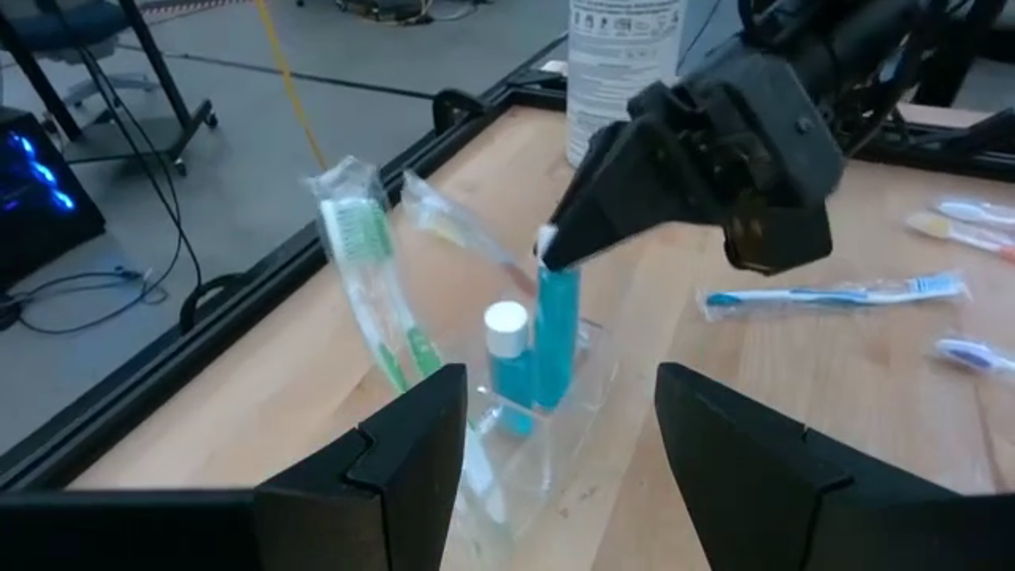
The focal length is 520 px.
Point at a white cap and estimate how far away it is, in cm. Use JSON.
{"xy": [505, 318], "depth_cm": 24.8}
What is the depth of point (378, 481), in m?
0.060
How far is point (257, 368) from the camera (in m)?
0.366
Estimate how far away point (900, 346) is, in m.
0.355
